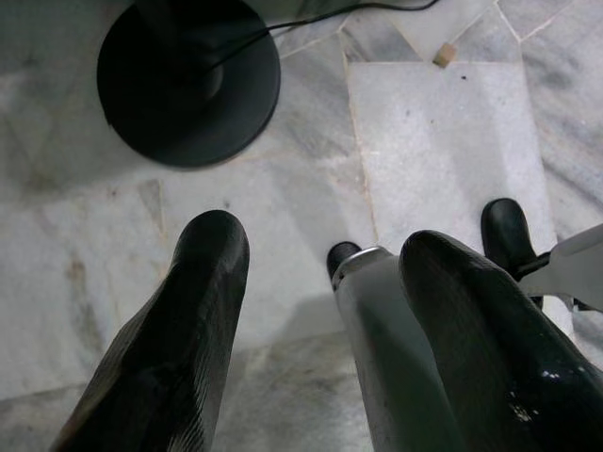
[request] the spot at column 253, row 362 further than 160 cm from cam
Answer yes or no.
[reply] No
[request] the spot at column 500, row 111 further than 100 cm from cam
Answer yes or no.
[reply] No
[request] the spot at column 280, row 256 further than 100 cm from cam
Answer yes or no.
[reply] No
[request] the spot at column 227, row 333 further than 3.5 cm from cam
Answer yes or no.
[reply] Yes
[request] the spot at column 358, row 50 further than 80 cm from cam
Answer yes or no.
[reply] No
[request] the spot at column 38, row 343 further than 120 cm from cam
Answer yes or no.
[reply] No
